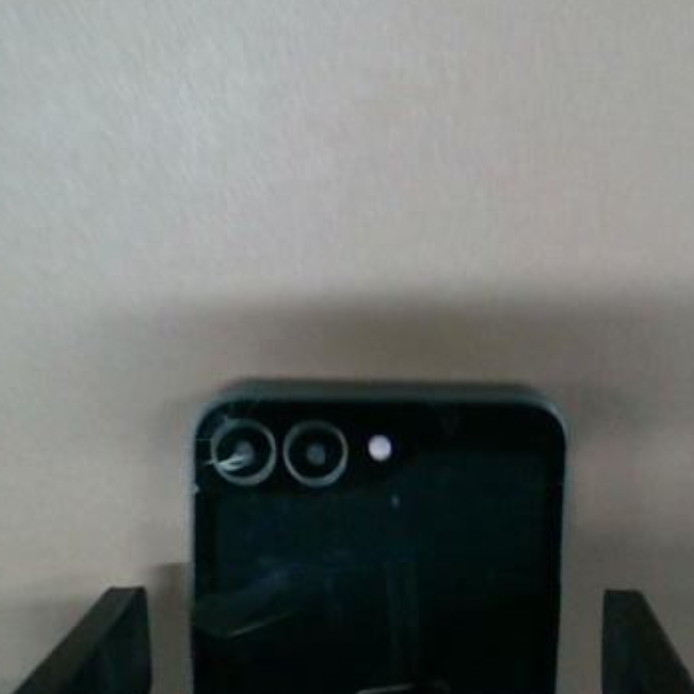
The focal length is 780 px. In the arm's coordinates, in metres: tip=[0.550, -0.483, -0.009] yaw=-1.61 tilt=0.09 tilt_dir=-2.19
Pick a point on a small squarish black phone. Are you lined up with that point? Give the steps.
Small squarish black phone: pixel (373, 609)
Spot straight below the gripper: (376, 608)
Error right in the image ≈ 0.000 m
Error up in the image ≈ 0.010 m
Image right, in the arm's axes = (cos(yaw), sin(yaw)) = (cos(-1.61), sin(-1.61)) = (-0.039, -0.999)
Image up, in the arm's axes = (-sin(yaw), cos(yaw)) = (0.999, -0.039)
Move = error right × image right + error up × image up = 0.000 × (-0.039, -0.999) + 0.010 × (0.999, -0.039) = (0.010, 0.000) m
Target = tip + move = (0.550, -0.483) + (0.010, 0.000) = (0.560, -0.483) m
Length of the move = √(0.010² + 0.000²) = 0.010 m
Lined up (within 0.02 m)? 0.010 < 0.02, so yes
